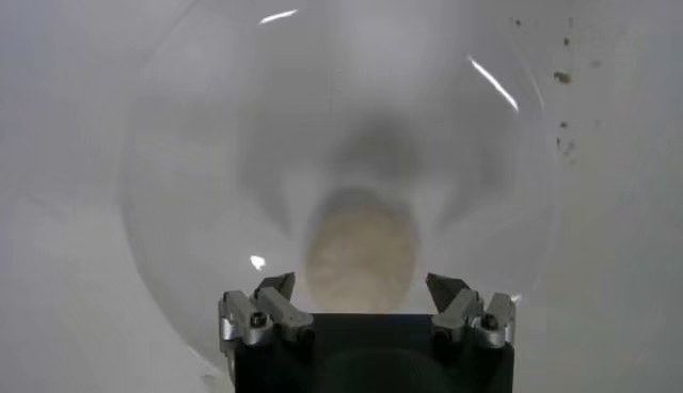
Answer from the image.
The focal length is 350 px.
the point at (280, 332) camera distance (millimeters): 149
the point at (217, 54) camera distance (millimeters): 247
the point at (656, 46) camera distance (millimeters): 301
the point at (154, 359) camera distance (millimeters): 265
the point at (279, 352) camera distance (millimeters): 137
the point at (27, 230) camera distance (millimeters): 252
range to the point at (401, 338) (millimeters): 148
